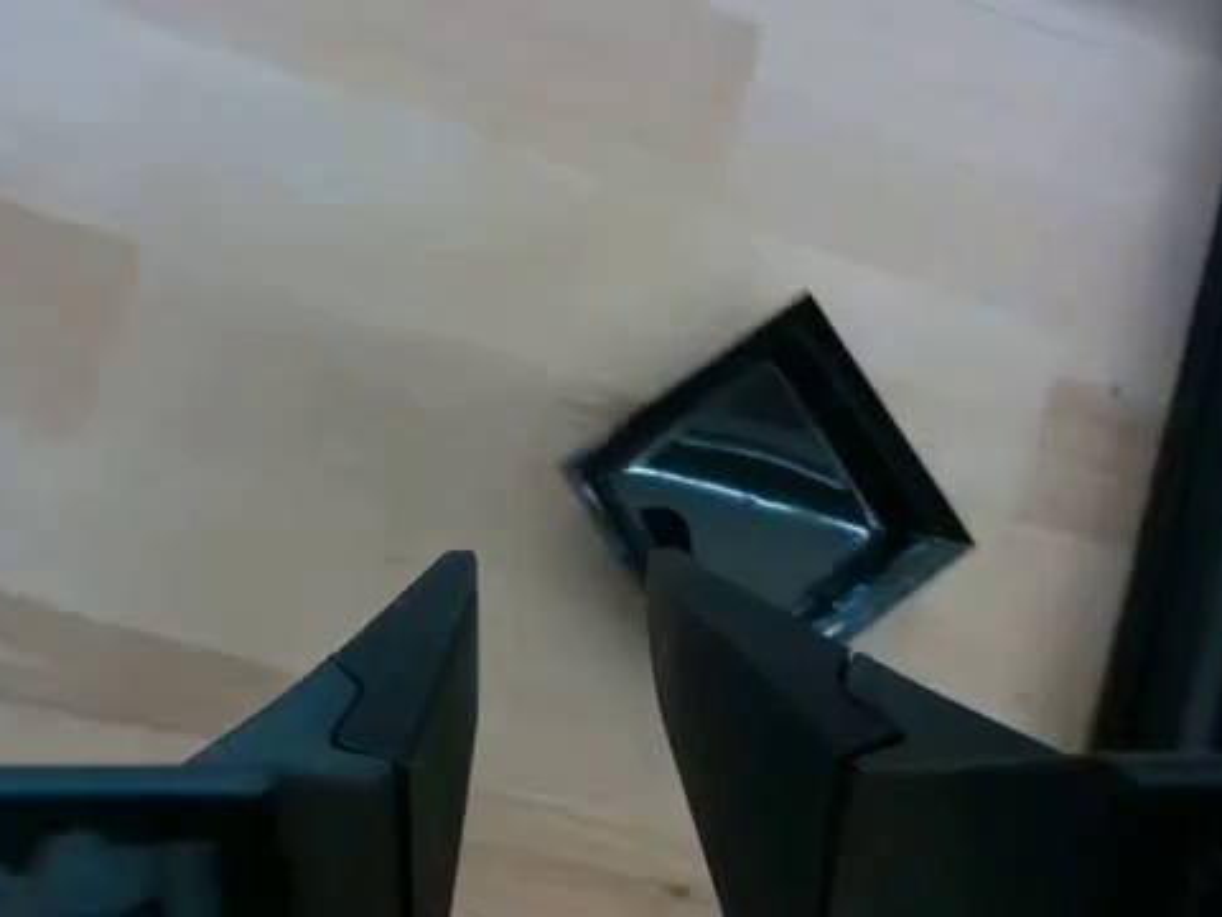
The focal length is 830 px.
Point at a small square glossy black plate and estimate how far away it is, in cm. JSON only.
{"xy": [775, 485], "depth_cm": 17.0}
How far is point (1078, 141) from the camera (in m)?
0.187
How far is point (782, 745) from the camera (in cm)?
6.8
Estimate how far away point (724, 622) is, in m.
0.082
